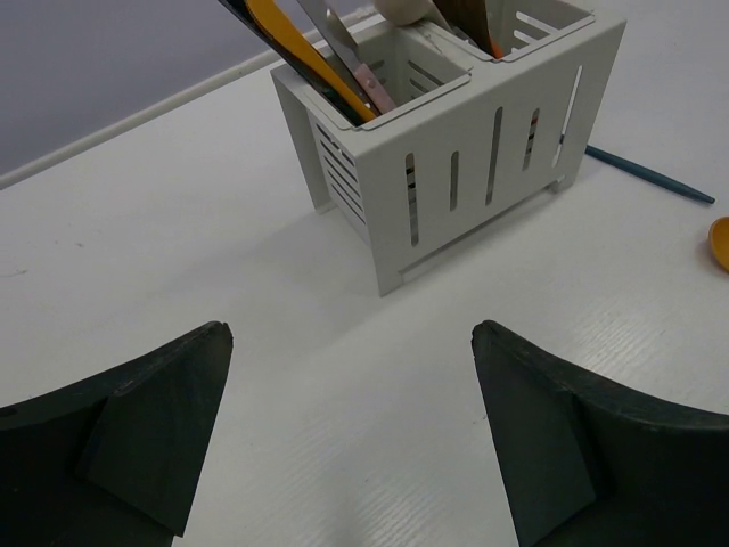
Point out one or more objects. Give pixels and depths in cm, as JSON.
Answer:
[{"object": "dark blue utensil", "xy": [649, 173], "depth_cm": 34.8}, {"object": "caddy", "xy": [456, 148], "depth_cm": 25.3}]

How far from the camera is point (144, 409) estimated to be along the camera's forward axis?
3.72 inches

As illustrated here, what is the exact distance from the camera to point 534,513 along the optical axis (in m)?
0.098

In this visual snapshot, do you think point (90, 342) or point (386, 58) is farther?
point (90, 342)

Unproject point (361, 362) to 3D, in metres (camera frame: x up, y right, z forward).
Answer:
(-0.055, -0.004, 0.296)

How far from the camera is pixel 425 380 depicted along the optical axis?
0.283 metres

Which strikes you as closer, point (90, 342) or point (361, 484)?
point (361, 484)

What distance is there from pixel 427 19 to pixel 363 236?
0.148 metres

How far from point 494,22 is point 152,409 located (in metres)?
0.328

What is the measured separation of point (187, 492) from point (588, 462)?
0.097 metres

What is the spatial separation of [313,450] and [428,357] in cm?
9.2

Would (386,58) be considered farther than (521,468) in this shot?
Yes

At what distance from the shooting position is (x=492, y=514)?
23.6 cm

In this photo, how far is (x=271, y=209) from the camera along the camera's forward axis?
0.388 m

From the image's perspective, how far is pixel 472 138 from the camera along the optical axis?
10.05 inches

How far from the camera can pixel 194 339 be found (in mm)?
124

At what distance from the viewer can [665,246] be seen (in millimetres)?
315

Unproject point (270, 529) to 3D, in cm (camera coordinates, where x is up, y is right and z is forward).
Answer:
(-13.9, -5.4, 24.6)
